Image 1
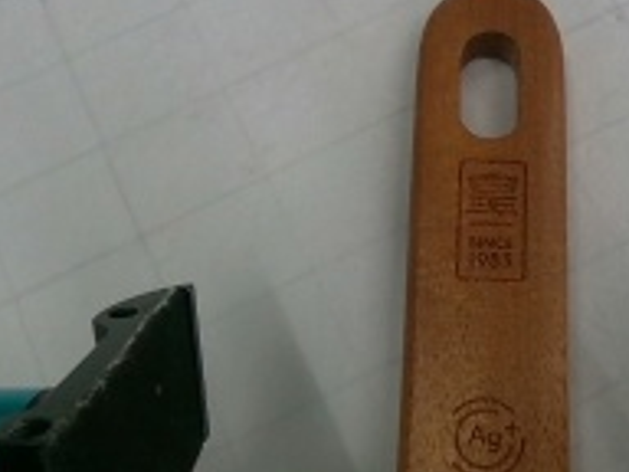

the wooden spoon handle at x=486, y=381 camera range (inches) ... 4
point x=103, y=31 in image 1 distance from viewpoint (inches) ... 6
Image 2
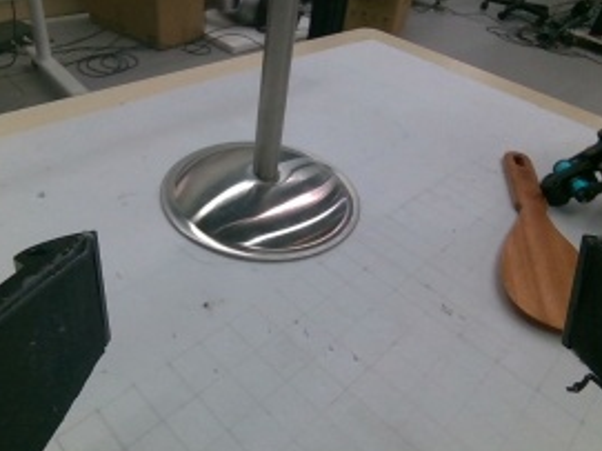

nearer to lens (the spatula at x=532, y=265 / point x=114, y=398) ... point x=114, y=398
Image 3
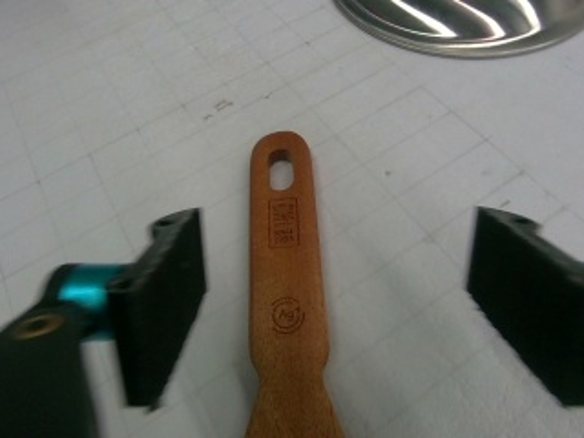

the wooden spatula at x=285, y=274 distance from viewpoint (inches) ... 5
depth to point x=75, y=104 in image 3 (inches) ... 8
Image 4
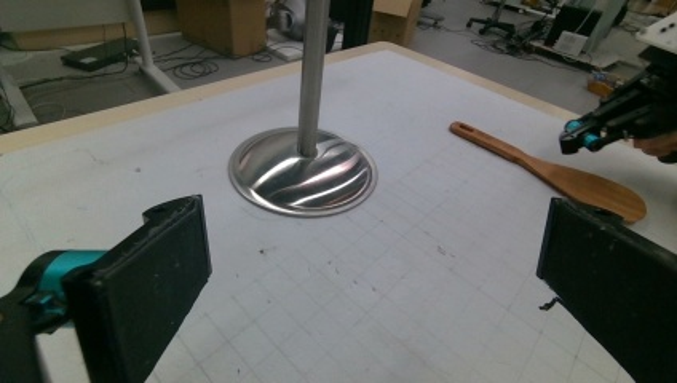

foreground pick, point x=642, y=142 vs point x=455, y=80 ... point x=642, y=142
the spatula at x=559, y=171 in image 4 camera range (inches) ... 16
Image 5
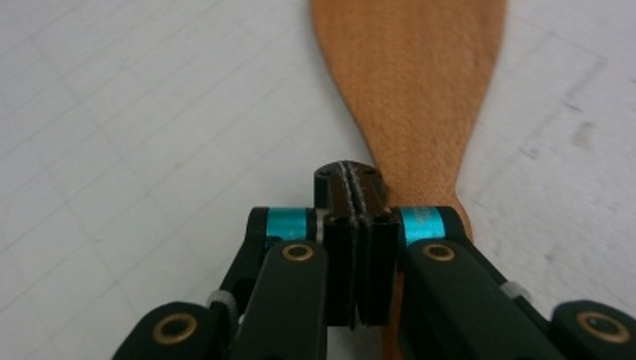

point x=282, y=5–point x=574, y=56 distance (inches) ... 4
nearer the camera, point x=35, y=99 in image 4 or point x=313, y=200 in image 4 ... point x=313, y=200 in image 4
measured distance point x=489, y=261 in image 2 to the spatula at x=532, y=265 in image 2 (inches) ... 1
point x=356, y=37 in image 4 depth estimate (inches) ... 59
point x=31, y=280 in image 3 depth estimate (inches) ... 6
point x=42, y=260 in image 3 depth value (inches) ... 6
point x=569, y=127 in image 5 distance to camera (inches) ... 5
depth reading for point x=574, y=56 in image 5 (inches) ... 5
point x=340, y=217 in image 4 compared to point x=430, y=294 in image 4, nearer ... point x=430, y=294 in image 4
